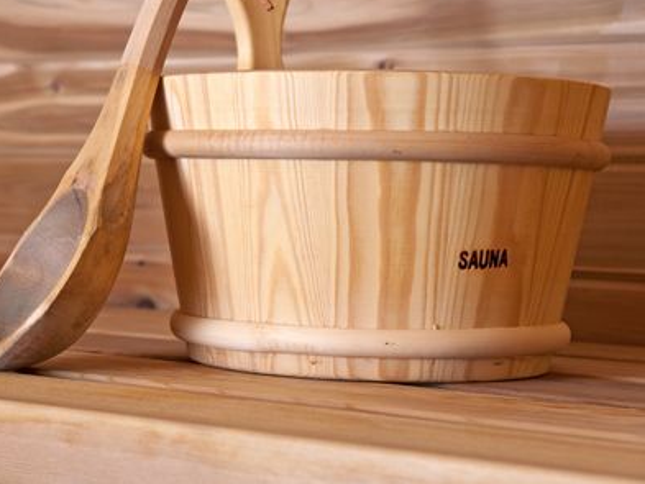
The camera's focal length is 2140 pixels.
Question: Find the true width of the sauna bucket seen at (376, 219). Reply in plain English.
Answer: Roughly 0.233 meters.

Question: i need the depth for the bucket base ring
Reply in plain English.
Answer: Depth: 1.202 meters.

